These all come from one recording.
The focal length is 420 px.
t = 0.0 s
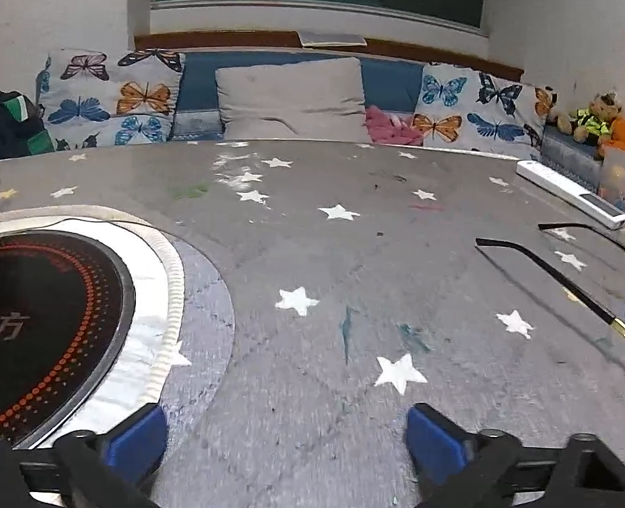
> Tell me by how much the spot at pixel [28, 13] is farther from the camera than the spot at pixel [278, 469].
Depth difference is 128.8cm.
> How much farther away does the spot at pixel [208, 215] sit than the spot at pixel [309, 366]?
The spot at pixel [208, 215] is 12.5cm farther back.
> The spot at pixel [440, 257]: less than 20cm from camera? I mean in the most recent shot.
No.
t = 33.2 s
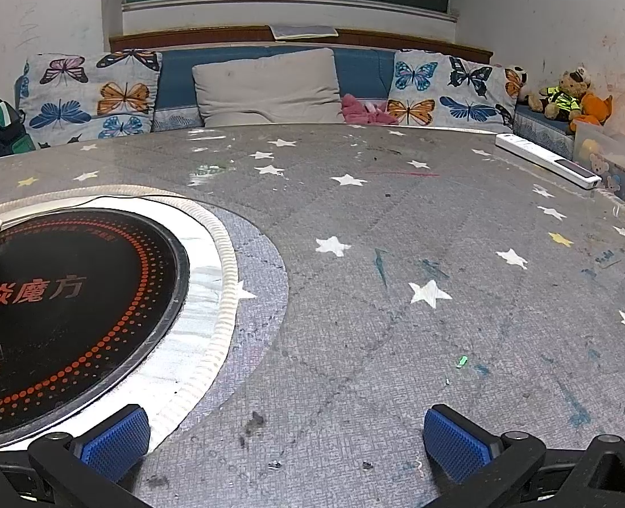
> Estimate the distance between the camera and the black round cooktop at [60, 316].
Roughly 18.9cm from the viewpoint.
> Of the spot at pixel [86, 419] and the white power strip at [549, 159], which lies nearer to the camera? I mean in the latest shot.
The spot at pixel [86, 419] is nearer.
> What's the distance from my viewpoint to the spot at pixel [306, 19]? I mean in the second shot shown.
Somewhere near 223.1cm.
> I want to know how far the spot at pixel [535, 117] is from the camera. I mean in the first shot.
Looks like 162.9cm.
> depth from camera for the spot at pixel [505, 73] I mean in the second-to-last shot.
I'd say 210.4cm.
